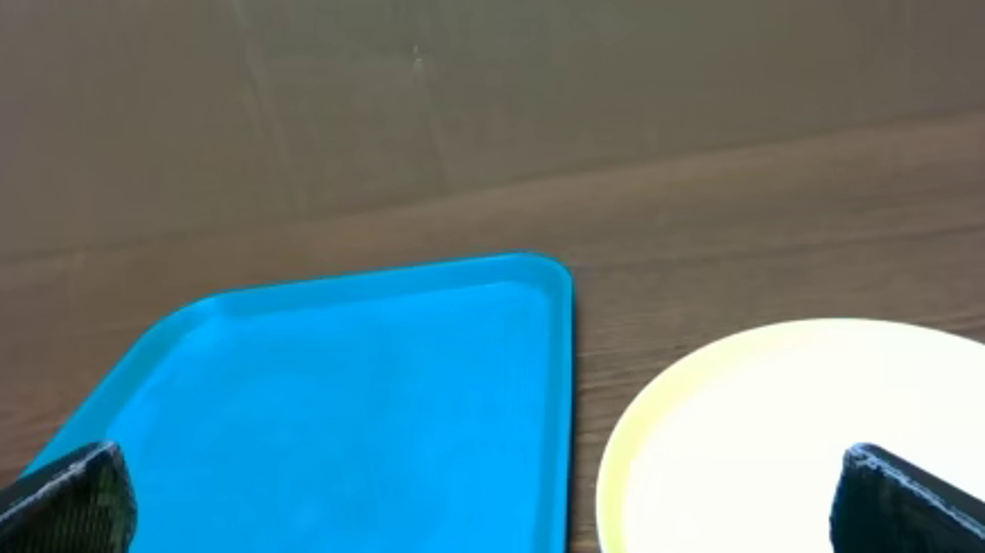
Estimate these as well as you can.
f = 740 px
- the blue plate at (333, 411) depth along approach from fingertips (cm): 25.2
- left or right from the gripper to the blue plate: left
